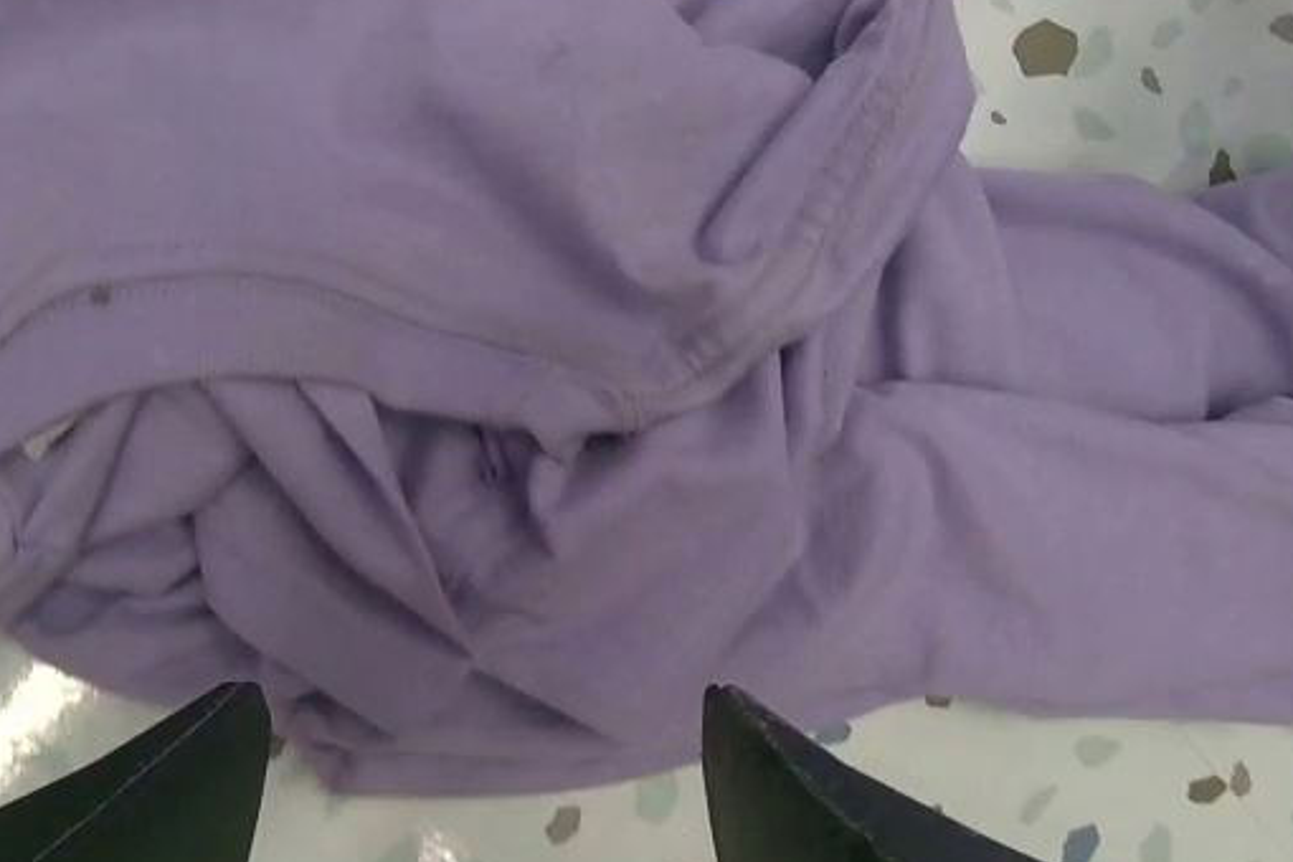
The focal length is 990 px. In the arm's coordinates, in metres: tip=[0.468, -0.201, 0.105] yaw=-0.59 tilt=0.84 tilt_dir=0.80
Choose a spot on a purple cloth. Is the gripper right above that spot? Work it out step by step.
Purple cloth: pixel (538, 328)
Spot straight below the gripper: (439, 656)
Gap right in the image ≈ 0.018 m
Gap up in the image ≈ 0.065 m
Image right, in the arm's axes = (cos(yaw), sin(yaw)) = (cos(-0.59), sin(-0.59)) = (0.831, -0.556)
Image up, in the arm's axes = (-sin(yaw), cos(yaw)) = (0.556, 0.831)
Move = gap right * image right + gap up * image up = 0.018 * (0.831, -0.556) + 0.065 * (0.556, 0.831) = (0.051, 0.044) m
Target = tip + move = (0.468, -0.201) + (0.051, 0.044) = (0.519, -0.157) m
Distance to move = sqrt(0.051^2 + 0.044^2) = 0.067 m
Lined up (within 0.02 m)? 0.067 >= 0.02, so no
